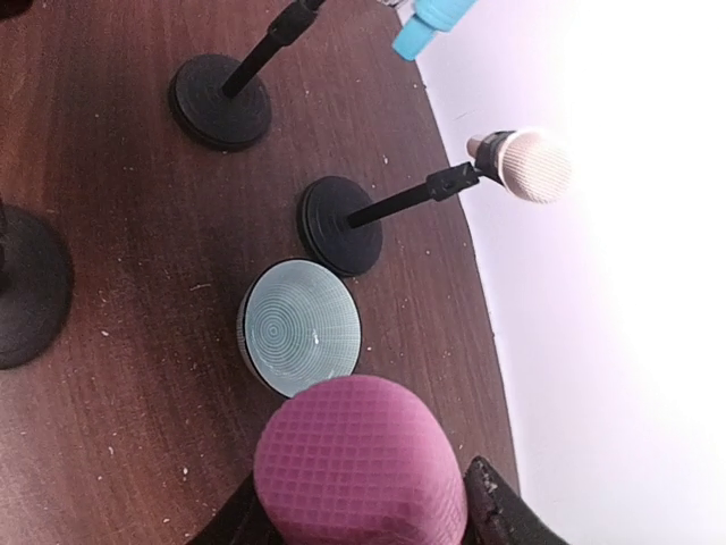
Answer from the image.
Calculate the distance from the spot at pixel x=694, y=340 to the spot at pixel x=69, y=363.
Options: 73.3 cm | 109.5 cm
73.3 cm
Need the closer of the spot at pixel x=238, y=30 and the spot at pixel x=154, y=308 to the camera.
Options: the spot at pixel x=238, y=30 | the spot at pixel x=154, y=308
the spot at pixel x=154, y=308
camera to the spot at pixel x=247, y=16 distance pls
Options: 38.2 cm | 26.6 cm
38.2 cm
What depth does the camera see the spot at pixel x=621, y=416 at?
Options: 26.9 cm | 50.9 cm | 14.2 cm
50.9 cm
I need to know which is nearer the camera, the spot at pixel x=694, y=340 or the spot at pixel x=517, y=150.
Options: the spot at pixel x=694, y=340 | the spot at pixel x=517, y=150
the spot at pixel x=517, y=150
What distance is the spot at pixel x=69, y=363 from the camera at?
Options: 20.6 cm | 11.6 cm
20.6 cm
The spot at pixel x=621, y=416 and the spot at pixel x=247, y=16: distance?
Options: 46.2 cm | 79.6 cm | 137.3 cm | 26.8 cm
79.6 cm
